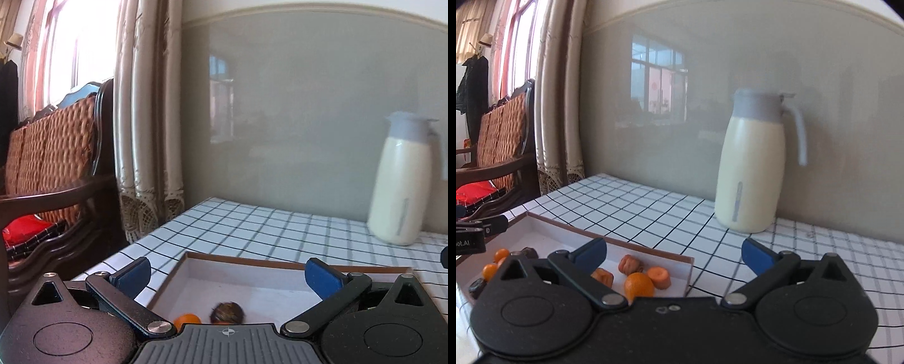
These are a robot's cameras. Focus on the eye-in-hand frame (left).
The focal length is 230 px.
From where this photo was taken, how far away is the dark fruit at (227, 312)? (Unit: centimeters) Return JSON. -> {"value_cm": 22.4}
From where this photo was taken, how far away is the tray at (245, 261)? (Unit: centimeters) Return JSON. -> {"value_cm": 29.2}
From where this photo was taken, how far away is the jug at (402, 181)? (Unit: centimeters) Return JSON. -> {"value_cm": 36.3}
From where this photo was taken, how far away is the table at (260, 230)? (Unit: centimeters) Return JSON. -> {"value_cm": 47.9}
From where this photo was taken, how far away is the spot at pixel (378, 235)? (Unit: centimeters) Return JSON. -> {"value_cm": 41.4}
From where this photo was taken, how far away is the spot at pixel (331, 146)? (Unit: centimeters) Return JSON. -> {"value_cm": 52.9}
